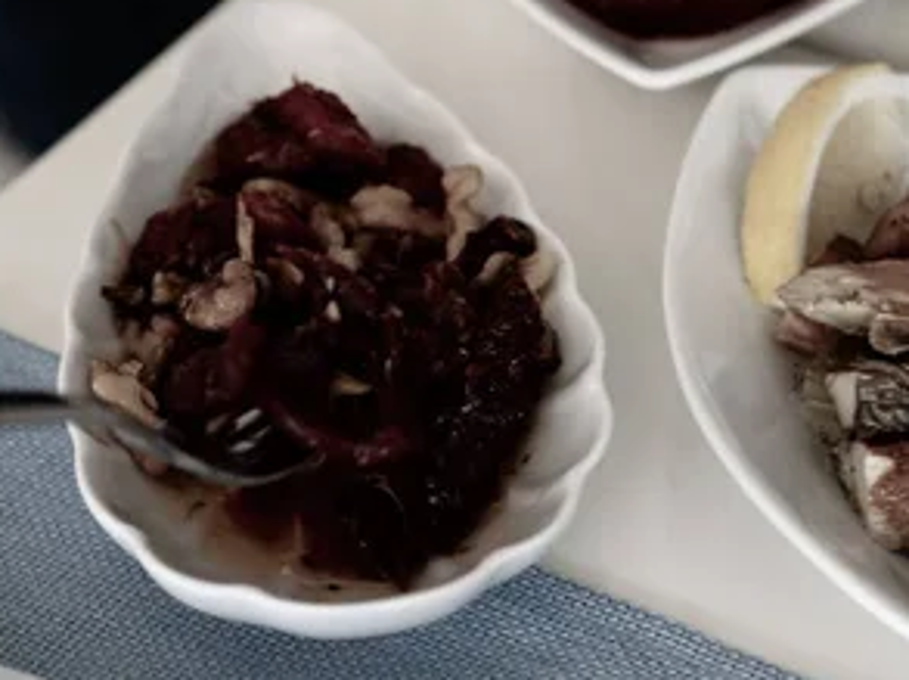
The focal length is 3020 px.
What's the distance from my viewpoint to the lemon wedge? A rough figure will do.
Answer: Somewhere near 751 millimetres.
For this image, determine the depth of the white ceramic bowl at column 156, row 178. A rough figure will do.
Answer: Its depth is about 747 millimetres.
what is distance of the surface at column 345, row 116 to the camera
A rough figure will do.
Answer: It's 750 millimetres away.
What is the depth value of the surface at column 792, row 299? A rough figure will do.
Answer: 715 millimetres or so.
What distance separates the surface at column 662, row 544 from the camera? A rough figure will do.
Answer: Looks like 714 millimetres.
